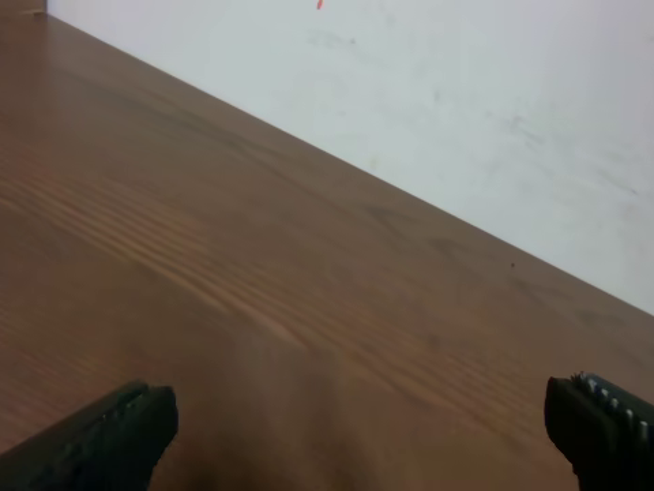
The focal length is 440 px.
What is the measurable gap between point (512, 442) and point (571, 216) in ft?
1.20

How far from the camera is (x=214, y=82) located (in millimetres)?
613

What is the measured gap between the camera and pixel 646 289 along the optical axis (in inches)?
23.04

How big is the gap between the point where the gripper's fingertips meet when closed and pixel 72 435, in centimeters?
5.2

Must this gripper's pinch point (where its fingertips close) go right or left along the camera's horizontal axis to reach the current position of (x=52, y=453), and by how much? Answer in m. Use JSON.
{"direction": "left", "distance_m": 0.046}

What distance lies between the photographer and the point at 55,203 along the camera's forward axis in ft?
1.14

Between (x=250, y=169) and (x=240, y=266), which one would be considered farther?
(x=250, y=169)

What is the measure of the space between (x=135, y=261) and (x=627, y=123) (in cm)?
54.6

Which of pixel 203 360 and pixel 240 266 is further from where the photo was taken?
pixel 240 266

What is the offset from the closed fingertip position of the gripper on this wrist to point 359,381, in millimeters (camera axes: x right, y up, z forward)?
(17, -62, 216)

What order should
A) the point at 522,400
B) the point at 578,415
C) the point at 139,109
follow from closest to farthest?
1. the point at 578,415
2. the point at 522,400
3. the point at 139,109

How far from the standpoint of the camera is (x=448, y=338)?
15.16 inches

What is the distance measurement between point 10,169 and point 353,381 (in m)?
0.31

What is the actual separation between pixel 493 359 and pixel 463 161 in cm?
28.5

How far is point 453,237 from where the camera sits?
55.1 cm

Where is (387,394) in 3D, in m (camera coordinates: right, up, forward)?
(0.043, -0.106, 0.311)

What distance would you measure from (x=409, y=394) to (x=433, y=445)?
0.04 m

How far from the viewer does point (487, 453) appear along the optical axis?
0.981 ft

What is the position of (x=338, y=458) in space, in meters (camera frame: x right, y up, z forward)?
(0.007, -0.126, 0.260)

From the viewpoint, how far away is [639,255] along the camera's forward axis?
0.57 metres

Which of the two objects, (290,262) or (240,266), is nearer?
(240,266)

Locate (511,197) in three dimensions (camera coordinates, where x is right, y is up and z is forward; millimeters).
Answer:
(248, 65, 576)

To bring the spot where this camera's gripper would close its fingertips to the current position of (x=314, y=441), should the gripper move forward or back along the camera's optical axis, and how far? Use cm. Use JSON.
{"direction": "forward", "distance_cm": 16.9}

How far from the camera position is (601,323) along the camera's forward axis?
1.682 ft

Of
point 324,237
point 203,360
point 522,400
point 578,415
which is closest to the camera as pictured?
point 578,415

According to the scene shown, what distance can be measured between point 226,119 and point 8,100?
22.6cm

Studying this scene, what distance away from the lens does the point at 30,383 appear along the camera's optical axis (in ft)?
0.78
